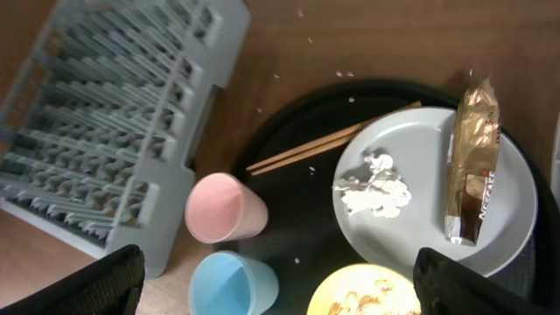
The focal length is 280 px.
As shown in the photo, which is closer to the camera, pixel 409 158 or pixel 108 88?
pixel 409 158

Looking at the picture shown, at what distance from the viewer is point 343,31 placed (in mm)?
426

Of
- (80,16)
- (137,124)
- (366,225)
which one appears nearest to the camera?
(366,225)

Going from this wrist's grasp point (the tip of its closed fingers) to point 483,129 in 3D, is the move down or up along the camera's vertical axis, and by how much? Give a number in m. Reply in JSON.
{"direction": "up", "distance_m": 0.062}

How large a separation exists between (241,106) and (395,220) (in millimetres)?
284

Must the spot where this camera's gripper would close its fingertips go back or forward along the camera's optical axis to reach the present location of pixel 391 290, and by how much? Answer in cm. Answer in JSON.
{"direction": "forward", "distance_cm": 17.0}

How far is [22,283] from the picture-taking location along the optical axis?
1.817ft

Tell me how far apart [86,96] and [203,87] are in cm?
35.8

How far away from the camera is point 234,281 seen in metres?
0.33

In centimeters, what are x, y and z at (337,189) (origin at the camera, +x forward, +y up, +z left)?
(33.0, -3.8, -6.9)

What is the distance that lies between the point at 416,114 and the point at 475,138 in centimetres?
6.5

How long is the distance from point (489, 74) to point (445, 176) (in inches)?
5.22

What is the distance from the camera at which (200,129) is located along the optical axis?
0.46 meters

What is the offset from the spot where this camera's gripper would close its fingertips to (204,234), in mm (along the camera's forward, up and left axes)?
(221, -51, 81)

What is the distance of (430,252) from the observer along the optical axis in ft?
0.29

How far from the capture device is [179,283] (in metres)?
0.41

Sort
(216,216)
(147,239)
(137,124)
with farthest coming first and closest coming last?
(137,124)
(147,239)
(216,216)

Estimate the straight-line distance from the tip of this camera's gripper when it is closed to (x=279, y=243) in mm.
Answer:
276

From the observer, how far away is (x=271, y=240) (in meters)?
0.37

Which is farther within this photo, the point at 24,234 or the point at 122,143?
the point at 24,234

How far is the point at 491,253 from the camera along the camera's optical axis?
0.854 feet

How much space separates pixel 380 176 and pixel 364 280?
11.7cm

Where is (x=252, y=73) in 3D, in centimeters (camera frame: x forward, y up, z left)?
(47.5, 14.0, 4.2)

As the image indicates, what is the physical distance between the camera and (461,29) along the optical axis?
35.3cm

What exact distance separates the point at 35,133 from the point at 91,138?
169 mm

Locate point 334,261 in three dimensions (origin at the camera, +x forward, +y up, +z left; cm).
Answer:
(32.6, -12.0, -6.6)

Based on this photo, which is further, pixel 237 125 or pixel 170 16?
pixel 170 16
